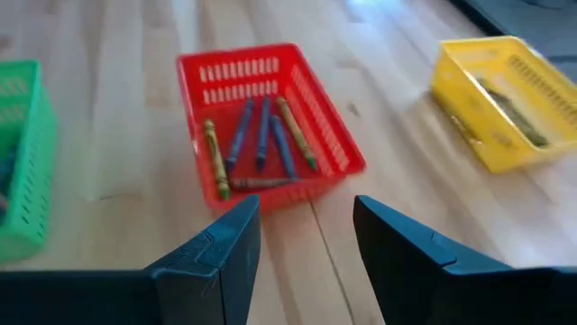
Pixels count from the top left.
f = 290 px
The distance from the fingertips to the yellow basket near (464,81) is 264 mm.
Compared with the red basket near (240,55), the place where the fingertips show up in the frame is lower.
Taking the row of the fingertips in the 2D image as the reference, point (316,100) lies above it.
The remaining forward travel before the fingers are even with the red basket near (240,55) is 191 mm.
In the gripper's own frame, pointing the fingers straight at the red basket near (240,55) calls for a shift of 54 mm to the left and 53 mm up.
